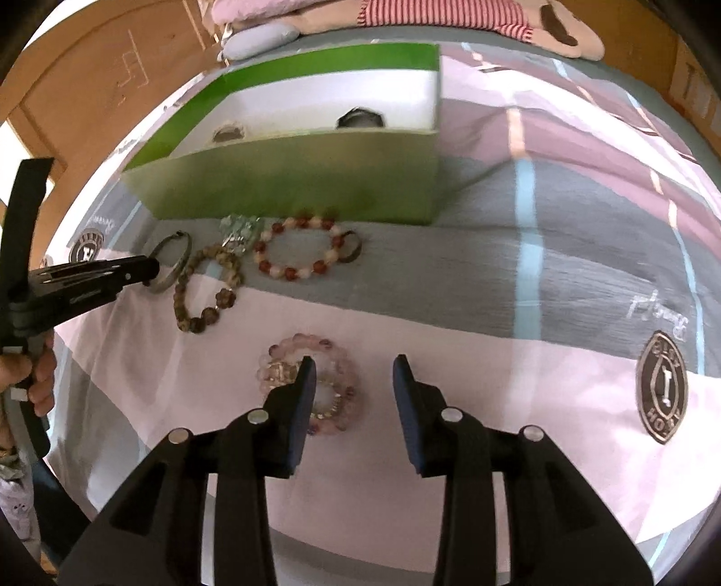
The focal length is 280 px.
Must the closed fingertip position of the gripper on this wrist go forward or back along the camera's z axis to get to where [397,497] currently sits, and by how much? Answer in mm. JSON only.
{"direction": "back", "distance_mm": 24}

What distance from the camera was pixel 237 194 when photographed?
178mm

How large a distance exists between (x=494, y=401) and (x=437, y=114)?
0.15 meters

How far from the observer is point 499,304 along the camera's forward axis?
0.459ft

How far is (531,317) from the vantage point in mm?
133

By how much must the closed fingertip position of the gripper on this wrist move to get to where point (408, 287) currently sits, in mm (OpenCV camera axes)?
(29, -40, 25)

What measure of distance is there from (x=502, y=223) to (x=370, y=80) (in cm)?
22.3

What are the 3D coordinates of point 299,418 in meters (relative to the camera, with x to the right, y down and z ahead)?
(-0.018, 0.041, 0.084)

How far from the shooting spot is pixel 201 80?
1.733 feet

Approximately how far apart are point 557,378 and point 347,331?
12.0cm

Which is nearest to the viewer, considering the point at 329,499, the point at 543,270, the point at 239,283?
the point at 329,499

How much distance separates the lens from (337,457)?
0.391 ft

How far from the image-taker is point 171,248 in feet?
0.68

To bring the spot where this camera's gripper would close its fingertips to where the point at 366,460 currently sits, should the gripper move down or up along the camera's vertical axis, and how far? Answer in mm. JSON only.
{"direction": "down", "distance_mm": 43}

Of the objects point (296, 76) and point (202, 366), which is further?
point (296, 76)

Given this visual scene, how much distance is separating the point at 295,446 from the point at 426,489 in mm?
77

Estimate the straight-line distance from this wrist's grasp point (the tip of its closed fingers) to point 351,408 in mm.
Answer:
20

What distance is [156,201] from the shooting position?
204 mm

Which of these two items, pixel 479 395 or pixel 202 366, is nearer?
pixel 479 395

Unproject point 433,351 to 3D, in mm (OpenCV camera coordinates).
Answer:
(40, 29, 136)

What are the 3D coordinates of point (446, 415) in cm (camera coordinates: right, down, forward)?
(2.8, 3.7, 7.6)

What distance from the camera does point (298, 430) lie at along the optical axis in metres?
0.08

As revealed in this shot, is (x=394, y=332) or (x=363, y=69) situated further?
(x=363, y=69)

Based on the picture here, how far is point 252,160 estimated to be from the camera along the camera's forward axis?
0.471 ft

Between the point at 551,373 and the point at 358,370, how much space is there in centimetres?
10.5

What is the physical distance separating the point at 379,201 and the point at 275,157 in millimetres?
67

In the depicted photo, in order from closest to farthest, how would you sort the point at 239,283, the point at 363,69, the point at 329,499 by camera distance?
the point at 329,499
the point at 239,283
the point at 363,69
